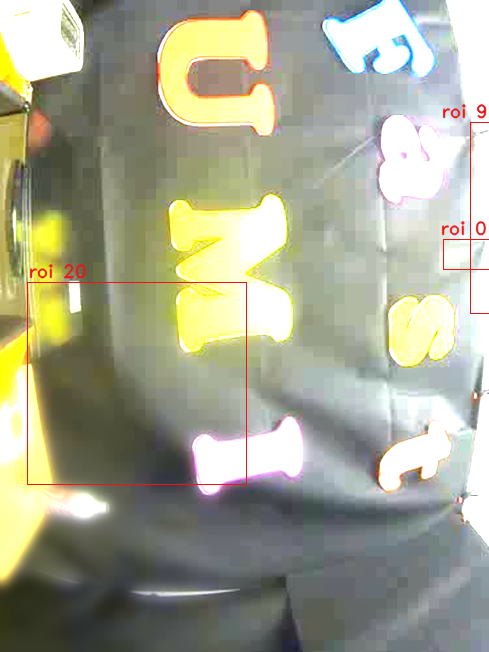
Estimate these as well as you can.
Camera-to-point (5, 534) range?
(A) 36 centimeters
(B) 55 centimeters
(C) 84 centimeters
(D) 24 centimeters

B

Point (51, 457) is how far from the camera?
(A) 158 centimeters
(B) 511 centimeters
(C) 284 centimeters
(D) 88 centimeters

D

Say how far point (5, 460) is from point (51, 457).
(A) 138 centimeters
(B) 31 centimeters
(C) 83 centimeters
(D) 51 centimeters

B

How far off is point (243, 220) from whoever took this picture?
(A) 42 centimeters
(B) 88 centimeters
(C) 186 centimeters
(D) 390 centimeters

B

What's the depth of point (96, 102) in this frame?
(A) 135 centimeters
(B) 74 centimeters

B

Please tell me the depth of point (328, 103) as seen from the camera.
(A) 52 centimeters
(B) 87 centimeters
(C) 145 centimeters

B

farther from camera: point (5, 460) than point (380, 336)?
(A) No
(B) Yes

A

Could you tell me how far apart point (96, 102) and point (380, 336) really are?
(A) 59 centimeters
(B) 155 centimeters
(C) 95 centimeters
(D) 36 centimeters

C

